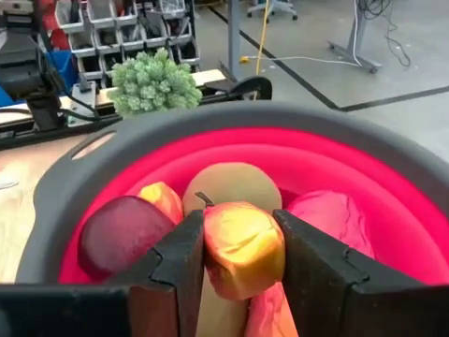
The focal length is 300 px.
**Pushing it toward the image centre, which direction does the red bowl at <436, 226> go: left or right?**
left

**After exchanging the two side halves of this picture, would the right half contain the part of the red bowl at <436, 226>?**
no

